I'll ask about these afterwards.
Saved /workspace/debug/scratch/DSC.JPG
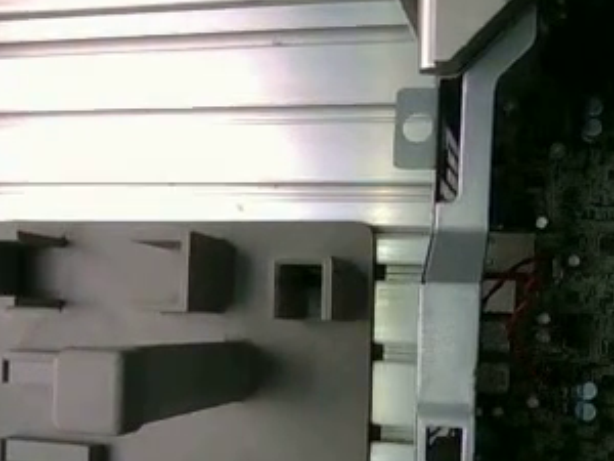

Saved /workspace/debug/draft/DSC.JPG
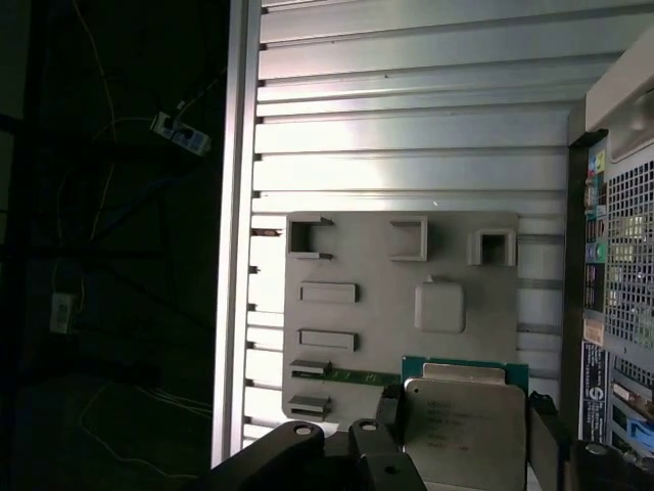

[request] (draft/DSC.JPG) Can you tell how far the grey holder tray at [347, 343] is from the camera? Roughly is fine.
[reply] 38 cm
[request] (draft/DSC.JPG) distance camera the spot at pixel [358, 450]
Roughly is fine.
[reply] 10 cm
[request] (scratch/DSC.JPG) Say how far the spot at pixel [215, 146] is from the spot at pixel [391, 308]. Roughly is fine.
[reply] 13 cm
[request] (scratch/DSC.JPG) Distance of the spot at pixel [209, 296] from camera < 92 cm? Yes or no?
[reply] yes
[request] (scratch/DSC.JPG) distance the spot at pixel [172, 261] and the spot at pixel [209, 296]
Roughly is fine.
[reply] 4 cm
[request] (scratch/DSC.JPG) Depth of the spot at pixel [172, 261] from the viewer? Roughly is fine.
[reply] 42 cm
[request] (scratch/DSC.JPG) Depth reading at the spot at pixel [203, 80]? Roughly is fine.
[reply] 43 cm
